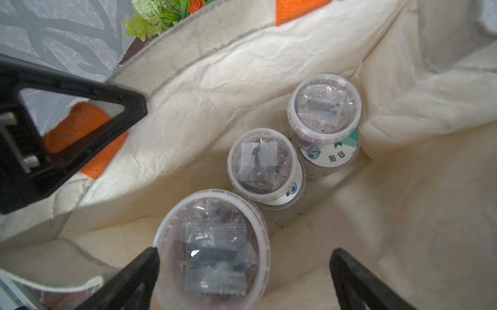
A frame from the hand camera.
Would the canvas bag at 251,61 remain out ahead of the end effector after it moves 0.2m forward? Reply YES or NO. NO
tool tip to the orange strap at 85,118, in tool frame
Report lengths in metres. Leave out the unit. Count left and down and forward as positive. 0.100, -0.059, 0.044
How big is the sideways gap from the hand to the canvas bag at 251,61, and which way (metres)? Leave out the unit. Use signs: + is left. -0.005
